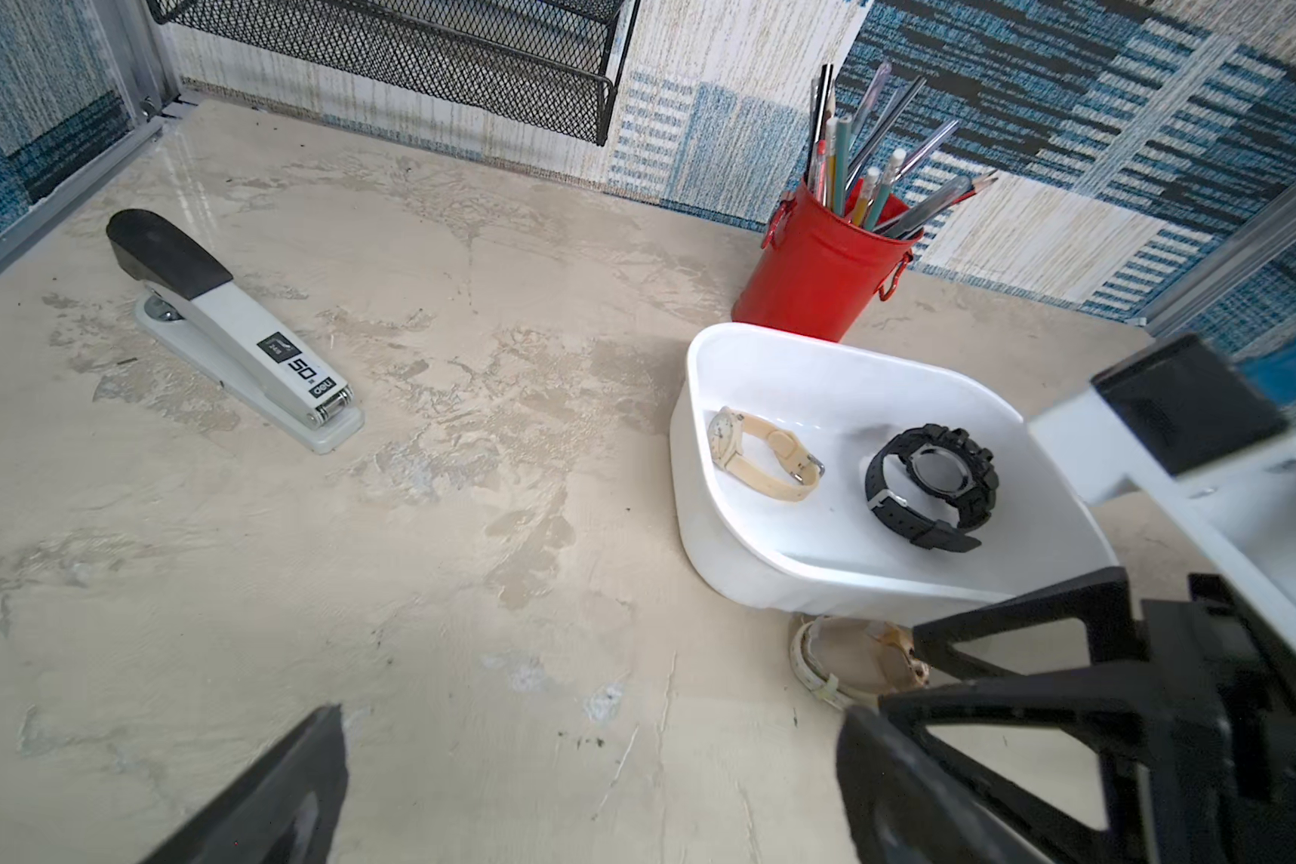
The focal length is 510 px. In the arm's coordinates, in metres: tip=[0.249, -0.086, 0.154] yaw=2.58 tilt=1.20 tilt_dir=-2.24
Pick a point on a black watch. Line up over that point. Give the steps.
Black watch: pixel (968, 495)
Going straight down, the gripper lands at: (504, 821)
Error right in the picture ≈ 0.281 m
Error up in the picture ≈ 0.167 m
Picture right, in the arm's axes = (cos(yaw), sin(yaw)) = (cos(2.58), sin(2.58)) = (-0.846, 0.533)
Picture up, in the arm's axes = (-sin(yaw), cos(yaw)) = (-0.533, -0.846)
Move = error right * picture right + error up * picture up = 0.281 * (-0.846, 0.533) + 0.167 * (-0.533, -0.846) = (-0.327, 0.008) m
Target = tip + move = (0.249, -0.086) + (-0.327, 0.008) = (-0.078, -0.078) m
Length of the move = sqrt((-0.327)^2 + 0.008^2) = 0.327 m
Already lined up (within 0.02 m)? 0.327 >= 0.02, so no
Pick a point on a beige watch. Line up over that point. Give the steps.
Beige watch: pixel (731, 422)
Going straight down, the gripper lands at: (504, 821)
Error right in the picture ≈ 0.121 m
Error up in the picture ≈ 0.199 m
Picture right, in the arm's axes = (cos(yaw), sin(yaw)) = (cos(2.58), sin(2.58)) = (-0.846, 0.533)
Picture up, in the arm's axes = (-sin(yaw), cos(yaw)) = (-0.533, -0.846)
Move = error right * picture right + error up * picture up = 0.121 * (-0.846, 0.533) + 0.199 * (-0.533, -0.846) = (-0.208, -0.104) m
Target = tip + move = (0.249, -0.086) + (-0.208, -0.104) = (0.041, -0.190) m
Length of the move = sqrt((-0.208)^2 + (-0.104)^2) = 0.233 m
Already lined up (within 0.02 m)? 0.233 >= 0.02, so no
